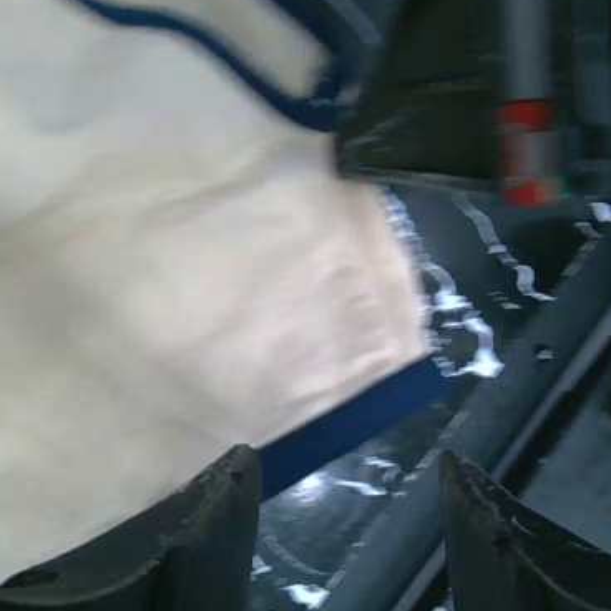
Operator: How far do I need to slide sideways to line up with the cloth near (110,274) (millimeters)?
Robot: left: 69mm
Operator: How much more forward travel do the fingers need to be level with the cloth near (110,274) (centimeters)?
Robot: about 5.8cm
